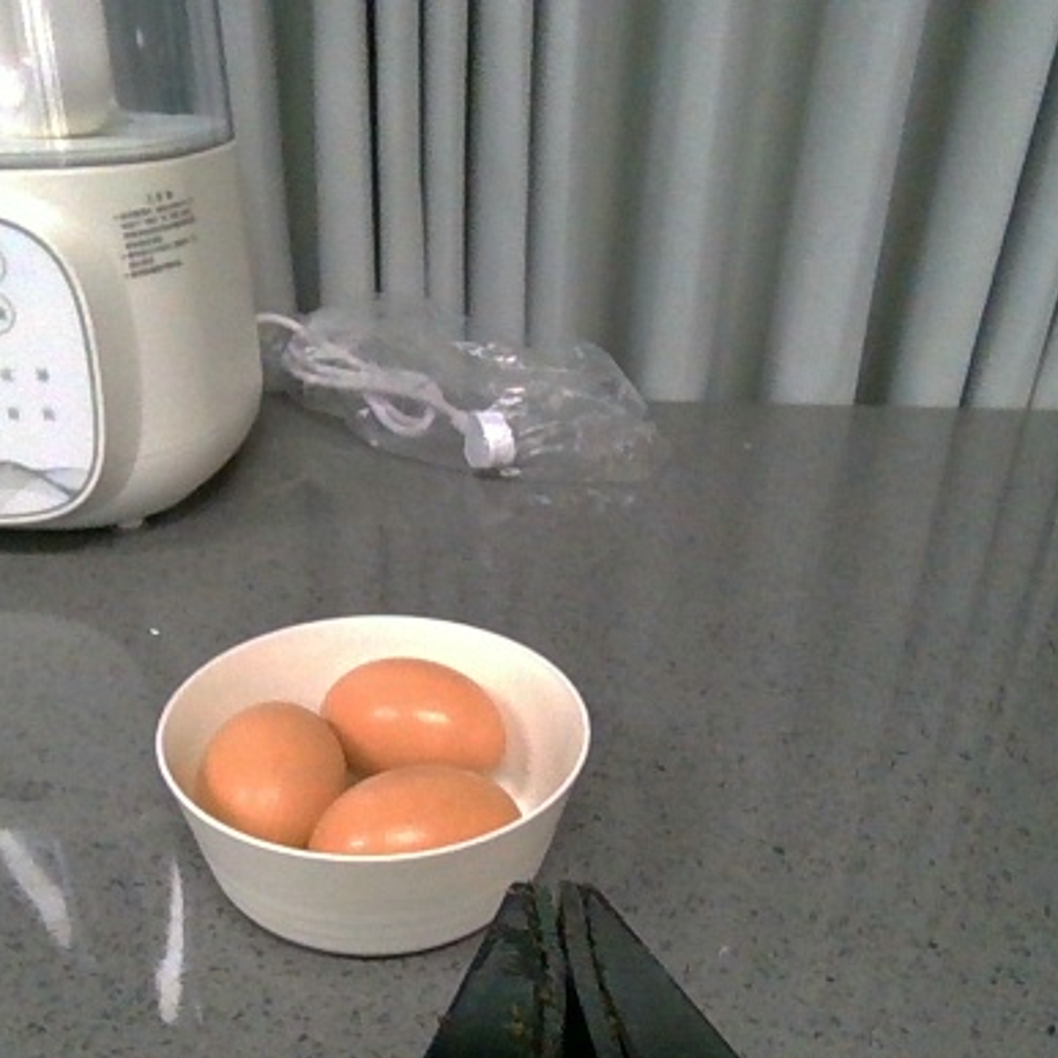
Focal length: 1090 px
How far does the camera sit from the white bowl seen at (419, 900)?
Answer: The distance between the lens and the white bowl seen at (419, 900) is 26.8 cm.
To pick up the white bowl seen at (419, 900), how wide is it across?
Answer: The true width of the white bowl seen at (419, 900) is 10.9 cm.
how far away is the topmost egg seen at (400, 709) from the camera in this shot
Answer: Relative to the camera, the topmost egg seen at (400, 709) sits at a depth of 32.2 cm.
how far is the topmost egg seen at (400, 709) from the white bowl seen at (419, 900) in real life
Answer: The segment joining the white bowl seen at (419, 900) and the topmost egg seen at (400, 709) has a length of 7.1 cm.
